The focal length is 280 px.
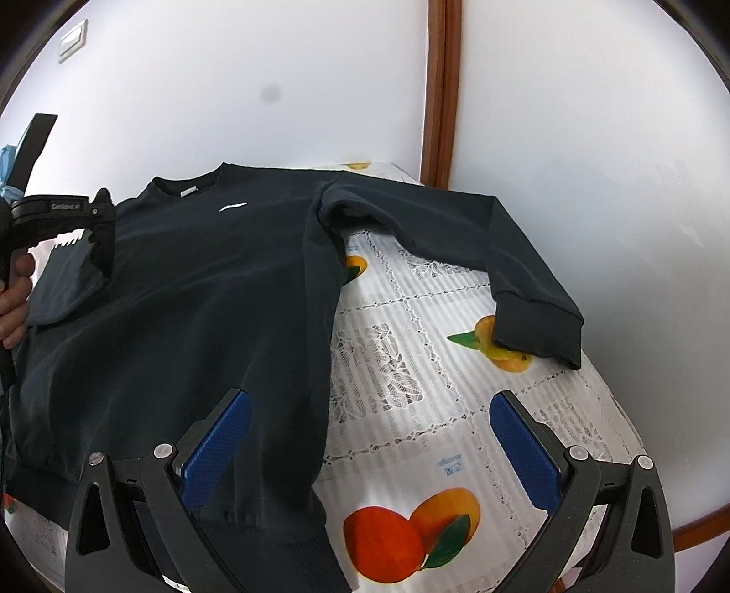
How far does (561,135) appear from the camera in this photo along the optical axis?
10.67 inches

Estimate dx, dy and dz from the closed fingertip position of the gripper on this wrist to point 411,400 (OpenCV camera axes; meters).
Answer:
(0.029, 0.028, 0.064)

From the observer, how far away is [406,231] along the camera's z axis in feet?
1.00

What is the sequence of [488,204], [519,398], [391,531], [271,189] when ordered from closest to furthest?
[391,531], [519,398], [488,204], [271,189]

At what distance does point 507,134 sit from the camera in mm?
369

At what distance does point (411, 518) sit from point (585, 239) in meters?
0.39

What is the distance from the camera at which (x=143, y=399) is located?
6.00 inches

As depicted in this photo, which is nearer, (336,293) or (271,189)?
(336,293)

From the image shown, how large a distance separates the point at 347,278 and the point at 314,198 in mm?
138

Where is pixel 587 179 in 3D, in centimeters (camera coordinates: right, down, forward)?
(29.1, -17.5, 26.1)

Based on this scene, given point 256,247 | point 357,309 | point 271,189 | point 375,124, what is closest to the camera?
point 357,309

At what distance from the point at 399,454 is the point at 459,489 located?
0.155 feet

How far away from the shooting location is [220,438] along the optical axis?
0.08m

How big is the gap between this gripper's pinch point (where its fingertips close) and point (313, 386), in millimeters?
45

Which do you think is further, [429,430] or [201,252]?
[201,252]

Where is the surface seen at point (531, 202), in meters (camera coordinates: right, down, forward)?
(0.262, -0.176, 0.379)

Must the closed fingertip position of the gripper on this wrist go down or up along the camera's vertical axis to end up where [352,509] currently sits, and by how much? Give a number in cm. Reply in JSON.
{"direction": "down", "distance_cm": 8.3}

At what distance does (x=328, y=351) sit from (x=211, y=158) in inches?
20.29

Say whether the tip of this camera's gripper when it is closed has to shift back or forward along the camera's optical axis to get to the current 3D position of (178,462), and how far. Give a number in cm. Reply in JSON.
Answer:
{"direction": "back", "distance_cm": 7.1}

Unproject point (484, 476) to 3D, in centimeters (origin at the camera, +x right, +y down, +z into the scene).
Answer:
(7.7, 11.1, 15.3)

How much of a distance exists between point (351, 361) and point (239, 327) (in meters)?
0.09

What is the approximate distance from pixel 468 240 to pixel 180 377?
0.32 meters

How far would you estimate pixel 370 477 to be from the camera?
15.5cm

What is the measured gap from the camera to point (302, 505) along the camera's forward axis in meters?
0.12

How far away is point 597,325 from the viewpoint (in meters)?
0.31

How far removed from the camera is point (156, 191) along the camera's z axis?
0.41 metres

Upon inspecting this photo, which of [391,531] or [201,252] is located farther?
[201,252]
